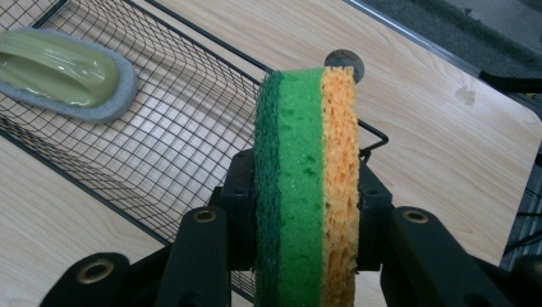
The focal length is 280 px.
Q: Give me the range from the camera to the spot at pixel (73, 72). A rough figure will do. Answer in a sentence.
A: I'd say 254 mm.
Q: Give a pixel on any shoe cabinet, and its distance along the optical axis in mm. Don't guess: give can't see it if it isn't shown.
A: can't see it
